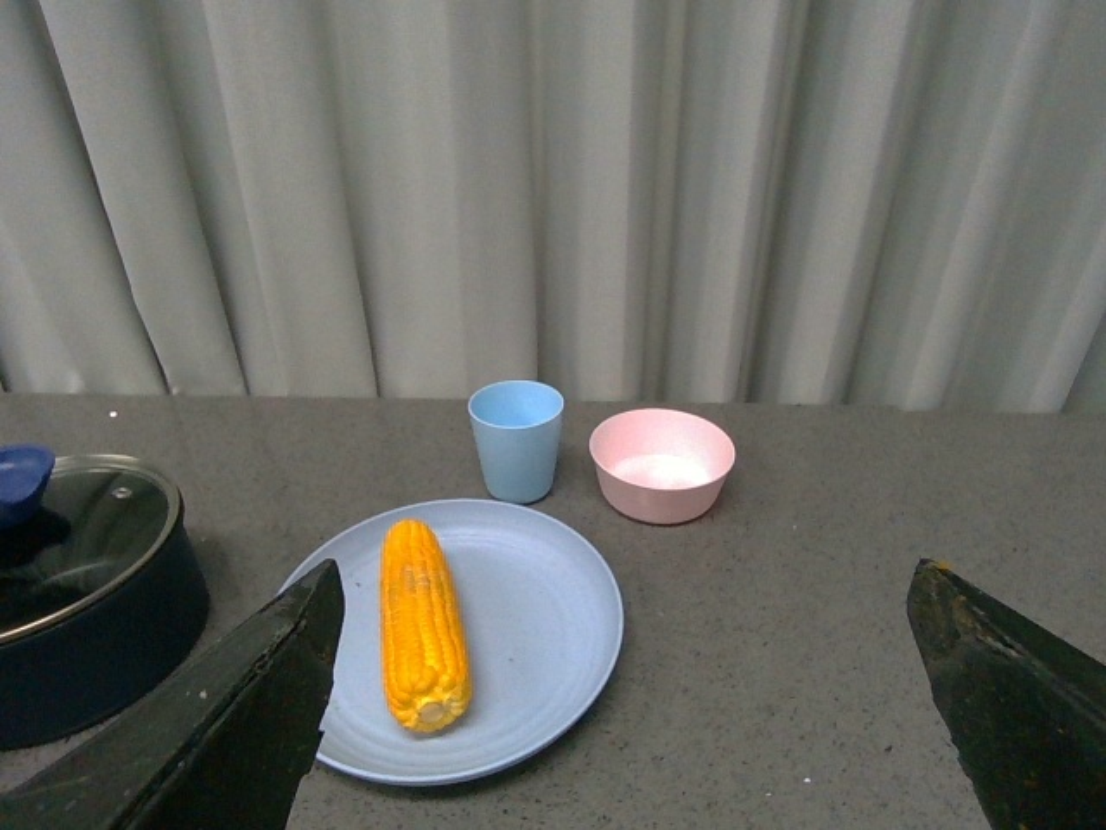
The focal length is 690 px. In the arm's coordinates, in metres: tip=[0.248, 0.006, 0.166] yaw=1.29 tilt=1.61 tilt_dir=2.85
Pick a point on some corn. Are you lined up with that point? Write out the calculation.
Corn: pixel (424, 656)
Where the gripper would land if it went straight down: below the image
Error right in the image: about -0.084 m
Error up in the image: about 0.194 m
Image right, in the arm's axes = (cos(yaw), sin(yaw)) = (cos(1.29), sin(1.29)) = (0.277, 0.961)
Image up, in the arm's axes = (-sin(yaw), cos(yaw)) = (-0.961, 0.277)
Move = error right * image right + error up * image up = -0.084 * (0.277, 0.961) + 0.194 * (-0.961, 0.277) = (-0.210, -0.027) m
Target = tip + move = (0.248, 0.006) + (-0.210, -0.027) = (0.038, -0.021) m
Distance to move = sqrt((-0.210)^2 + (-0.027)^2) = 0.212 m
Lined up (within 0.02 m)? 0.212 >= 0.02, so no
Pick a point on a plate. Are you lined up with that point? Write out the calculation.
Plate: pixel (540, 597)
Where the gripper would land if it went straight down: below the image
Error right in the image: about -0.023 m
Error up in the image: about 0.286 m
Image right, in the arm's axes = (cos(yaw), sin(yaw)) = (cos(1.29), sin(1.29)) = (0.277, 0.961)
Image up, in the arm's axes = (-sin(yaw), cos(yaw)) = (-0.961, 0.277)
Move = error right * image right + error up * image up = -0.023 * (0.277, 0.961) + 0.286 * (-0.961, 0.277) = (-0.281, 0.057) m
Target = tip + move = (0.248, 0.006) + (-0.281, 0.057) = (-0.033, 0.063) m
Distance to move = sqrt((-0.281)^2 + 0.057^2) = 0.287 m
Lined up (within 0.02 m)? 0.287 >= 0.02, so no
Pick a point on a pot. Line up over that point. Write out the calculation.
Pot: pixel (94, 638)
Where the gripper would land if it went straight down: below the image
Error right in the image: about -0.265 m
Error up in the image: about 0.198 m
Image right, in the arm's axes = (cos(yaw), sin(yaw)) = (cos(1.29), sin(1.29)) = (0.277, 0.961)
Image up, in the arm's axes = (-sin(yaw), cos(yaw)) = (-0.961, 0.277)
Move = error right * image right + error up * image up = -0.265 * (0.277, 0.961) + 0.198 * (-0.961, 0.277) = (-0.264, -0.200) m
Target = tip + move = (0.248, 0.006) + (-0.264, -0.200) = (-0.016, -0.194) m
Distance to move = sqrt((-0.264)^2 + (-0.200)^2) = 0.331 m
Lined up before the move (within 0.02 m)? 0.331 >= 0.02, so no
